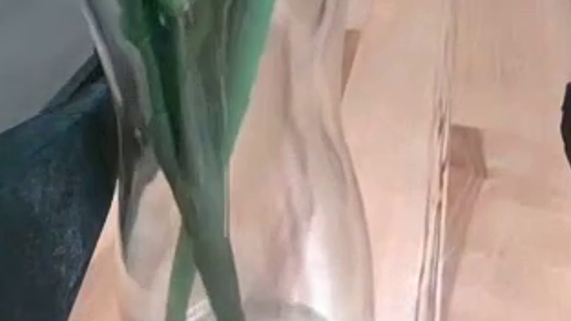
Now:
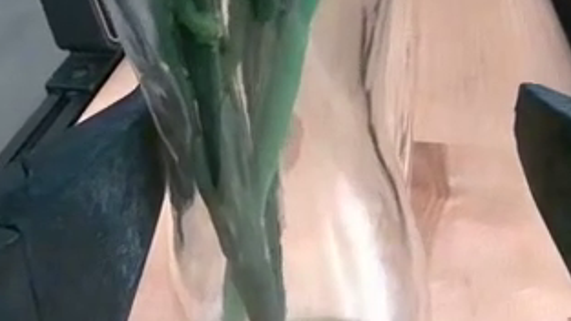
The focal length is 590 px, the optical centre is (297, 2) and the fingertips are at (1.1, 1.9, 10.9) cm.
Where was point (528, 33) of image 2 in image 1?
[563, 36]
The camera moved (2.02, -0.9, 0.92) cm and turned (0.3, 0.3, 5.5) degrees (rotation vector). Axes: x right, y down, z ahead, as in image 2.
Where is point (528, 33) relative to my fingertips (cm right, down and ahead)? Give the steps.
Match in image 1: (563, 36)
Lens distortion: small
Corrected for the turn = (563, 36) rotated by (-0.3, -0.3, -5.5) degrees = (562, 14)
Disparity in x = 562 - 528 = 34 px
Pixels from centre = 562 - 297 = 265 px
Depth = (focal length * move right - pixels from centre * move ahead) / disparity = (590 * 2.02 - 265 * 0.92) / 34 = (1191.8 - 243.8) / 34 = 948 / 34 = 27.9 cm
Right of the camera = (x - centre x) * depth / focal length = (528 - 297) * 27.9 / 590 = 10.9 cm
Down from the camera = (y - centre y) * depth / focal length = (33 - 2) * 27.9 / 590 = 1.5 cm
Offset = (right, down, depth) - fingertips = (10.9, 1.5, 27.9) - (1.1, 1.9, 10.9) = (9.8, -0.4, 17.0) cm
Between the fingers? no
